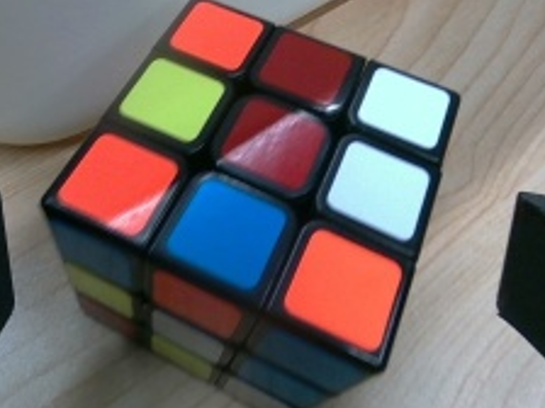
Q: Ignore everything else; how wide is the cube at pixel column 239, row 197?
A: approx. 5.5 centimeters
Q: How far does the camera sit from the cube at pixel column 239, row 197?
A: approx. 8.3 centimeters
